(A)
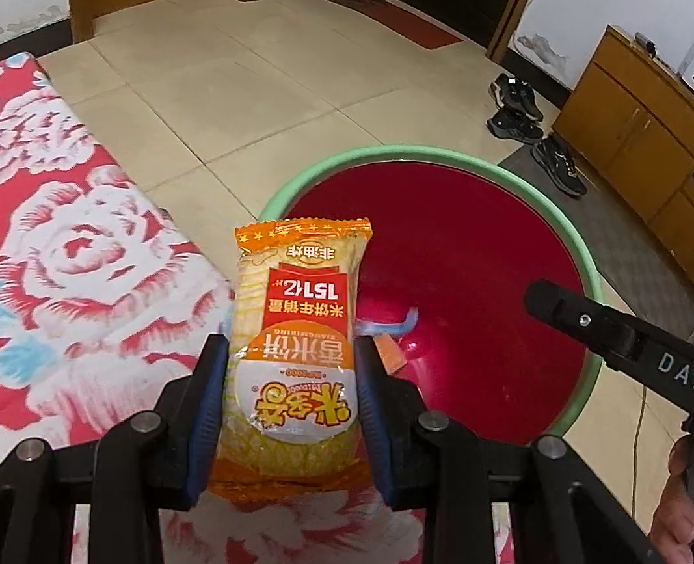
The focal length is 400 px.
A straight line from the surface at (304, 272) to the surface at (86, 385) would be 9.7 cm long.
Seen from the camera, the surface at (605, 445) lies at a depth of 78.5 cm.
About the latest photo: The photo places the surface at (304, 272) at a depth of 12.7 cm.
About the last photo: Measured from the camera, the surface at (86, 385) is 12.8 cm away.
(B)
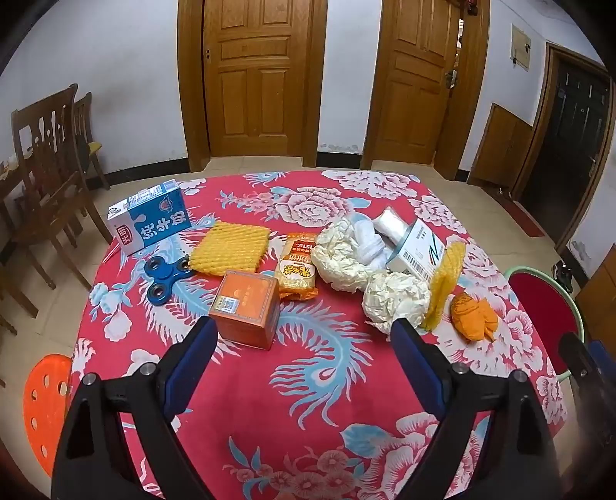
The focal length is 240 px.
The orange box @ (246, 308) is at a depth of 16.4 cm.
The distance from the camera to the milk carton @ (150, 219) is 25.7 cm.
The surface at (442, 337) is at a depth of 20.0 cm.
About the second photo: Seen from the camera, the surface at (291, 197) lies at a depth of 36.6 cm.
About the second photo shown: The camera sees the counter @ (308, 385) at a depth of 17.0 cm.
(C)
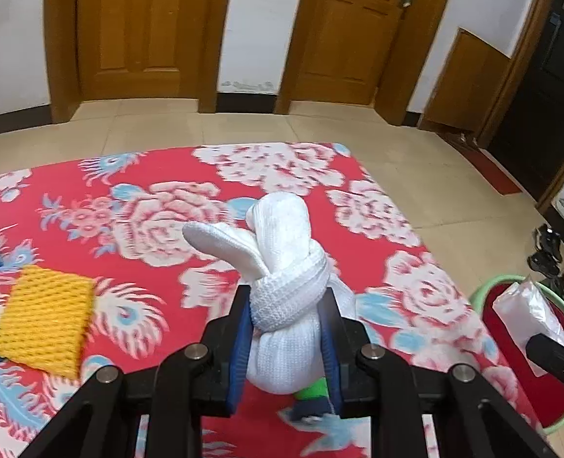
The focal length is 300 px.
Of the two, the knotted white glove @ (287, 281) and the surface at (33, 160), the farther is the surface at (33, 160).
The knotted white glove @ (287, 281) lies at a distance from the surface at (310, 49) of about 195.0 cm.
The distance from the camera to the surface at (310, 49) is 166.0 cm.
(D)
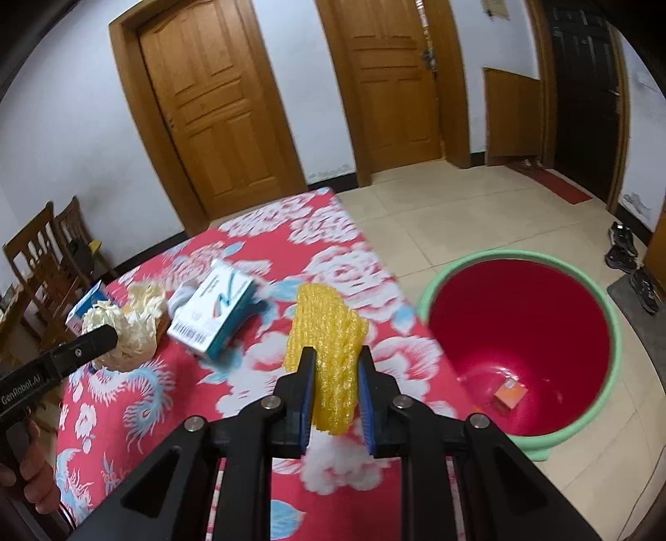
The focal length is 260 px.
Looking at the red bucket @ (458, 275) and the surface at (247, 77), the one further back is the surface at (247, 77).
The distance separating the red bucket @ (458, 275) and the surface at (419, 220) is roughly 112.4 cm.
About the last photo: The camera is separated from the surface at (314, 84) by 119.8 cm.
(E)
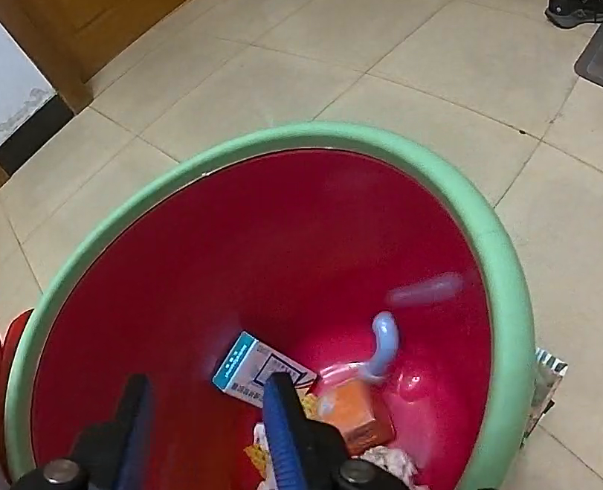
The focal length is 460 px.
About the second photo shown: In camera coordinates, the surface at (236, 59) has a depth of 126.4 cm.
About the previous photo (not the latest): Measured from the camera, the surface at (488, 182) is 150.5 cm away.
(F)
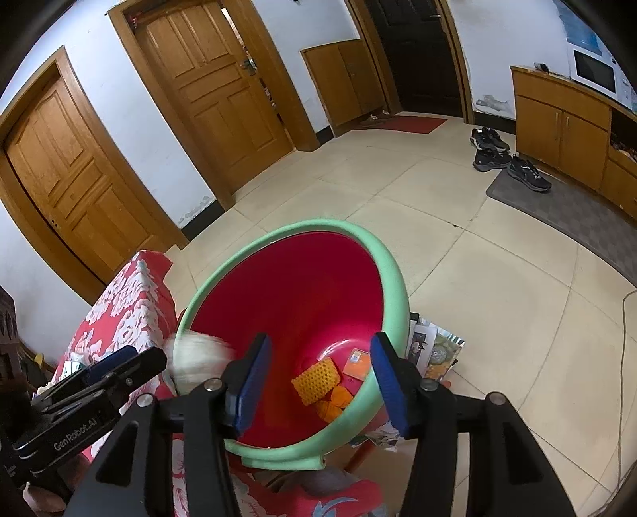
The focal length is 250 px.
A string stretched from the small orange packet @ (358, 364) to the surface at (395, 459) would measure 31.9 cm.
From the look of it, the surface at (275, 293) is 33.9 cm from the camera.
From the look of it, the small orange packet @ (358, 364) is 34.8 cm from the camera.
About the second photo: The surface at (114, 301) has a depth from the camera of 20.6 cm.
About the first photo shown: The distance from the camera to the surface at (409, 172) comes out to 30.8 cm.
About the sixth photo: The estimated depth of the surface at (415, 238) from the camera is 90.3 cm.
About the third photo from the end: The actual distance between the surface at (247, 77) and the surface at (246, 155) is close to 61.9 cm.
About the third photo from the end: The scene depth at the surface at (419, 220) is 130.4 cm.
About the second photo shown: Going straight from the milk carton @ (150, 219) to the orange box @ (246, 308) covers 20.1 cm.
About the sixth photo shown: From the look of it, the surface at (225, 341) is 29.9 cm from the camera.
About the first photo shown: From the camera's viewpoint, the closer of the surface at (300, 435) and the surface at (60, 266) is the surface at (300, 435).
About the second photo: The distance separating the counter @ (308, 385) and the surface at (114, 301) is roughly 23.3 cm.
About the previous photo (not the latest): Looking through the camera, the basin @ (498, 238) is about 14.6 cm away.
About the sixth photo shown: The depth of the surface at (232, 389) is 7.5 cm.
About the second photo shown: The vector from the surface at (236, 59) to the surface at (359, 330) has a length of 193.6 cm.
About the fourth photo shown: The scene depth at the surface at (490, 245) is 104.9 cm.
